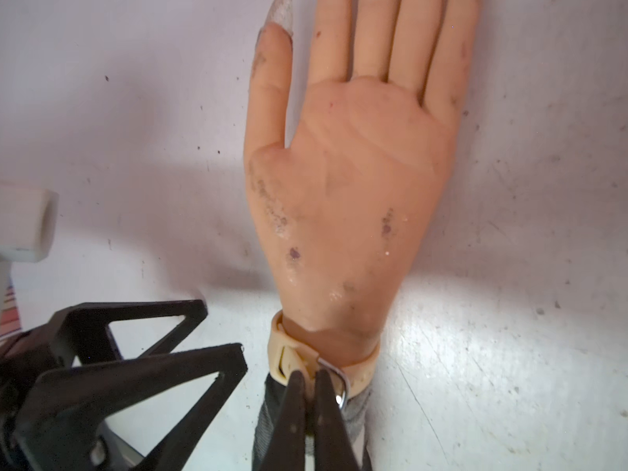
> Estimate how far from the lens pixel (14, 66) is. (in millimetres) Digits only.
306
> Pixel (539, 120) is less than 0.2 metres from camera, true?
Yes
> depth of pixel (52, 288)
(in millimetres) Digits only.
349
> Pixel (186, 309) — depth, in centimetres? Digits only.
20.4
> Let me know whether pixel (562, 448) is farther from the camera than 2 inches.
Yes
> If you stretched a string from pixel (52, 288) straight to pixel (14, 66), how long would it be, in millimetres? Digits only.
247
